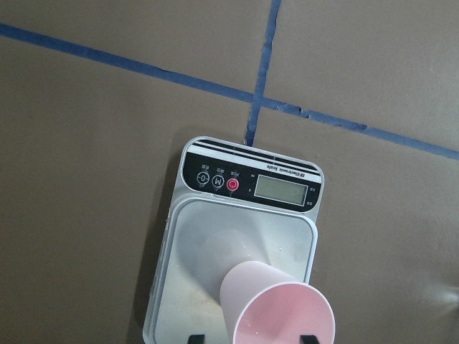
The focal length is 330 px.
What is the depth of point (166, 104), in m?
0.318
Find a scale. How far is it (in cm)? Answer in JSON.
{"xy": [246, 202], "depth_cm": 32.4}
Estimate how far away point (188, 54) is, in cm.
32.1
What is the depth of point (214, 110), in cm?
33.0
